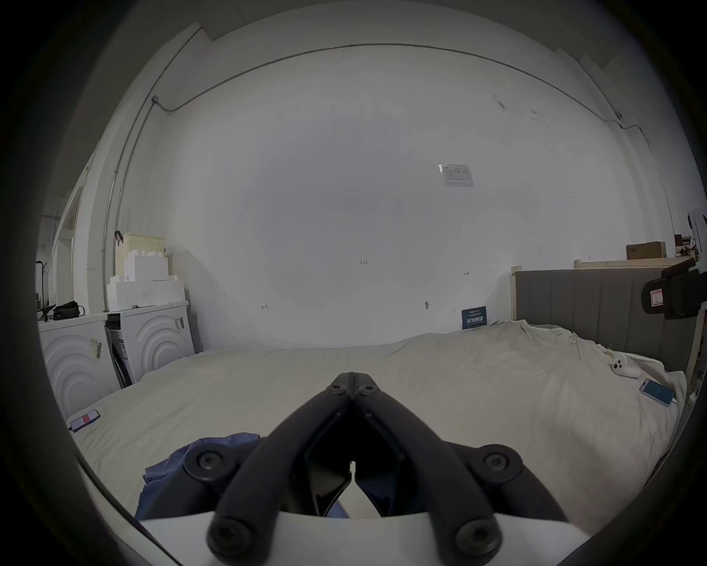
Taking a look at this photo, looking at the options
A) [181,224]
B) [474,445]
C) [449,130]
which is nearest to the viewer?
[474,445]

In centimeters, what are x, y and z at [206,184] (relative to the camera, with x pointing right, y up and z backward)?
(-114.8, 77.6, -123.8)

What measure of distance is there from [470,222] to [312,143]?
3.747 feet

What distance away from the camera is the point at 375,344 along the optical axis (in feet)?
3.877

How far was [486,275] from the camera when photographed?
3.717 feet

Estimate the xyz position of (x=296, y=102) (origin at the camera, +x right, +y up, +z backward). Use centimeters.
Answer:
(-44.8, 139.7, -117.5)

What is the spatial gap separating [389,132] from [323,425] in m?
1.529

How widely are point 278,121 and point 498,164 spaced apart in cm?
163.2

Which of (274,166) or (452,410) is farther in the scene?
(274,166)

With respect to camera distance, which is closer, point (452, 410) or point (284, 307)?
point (452, 410)

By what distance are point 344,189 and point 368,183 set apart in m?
0.151

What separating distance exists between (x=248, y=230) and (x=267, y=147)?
0.626 meters

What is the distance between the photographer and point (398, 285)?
46.10 inches

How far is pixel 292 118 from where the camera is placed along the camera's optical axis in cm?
117.9

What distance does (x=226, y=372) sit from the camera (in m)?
0.782

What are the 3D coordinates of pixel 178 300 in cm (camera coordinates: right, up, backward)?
(-121.0, -11.8, -110.7)

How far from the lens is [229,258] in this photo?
4.045 feet

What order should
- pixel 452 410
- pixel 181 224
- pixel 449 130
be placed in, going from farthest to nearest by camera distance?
pixel 181 224 > pixel 449 130 > pixel 452 410

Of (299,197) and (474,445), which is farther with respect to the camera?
(299,197)

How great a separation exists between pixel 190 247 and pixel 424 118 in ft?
6.412

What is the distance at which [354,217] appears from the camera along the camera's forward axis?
46.34 inches

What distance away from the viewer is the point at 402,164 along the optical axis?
1146 mm

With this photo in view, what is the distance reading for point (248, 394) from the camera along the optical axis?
60.4cm
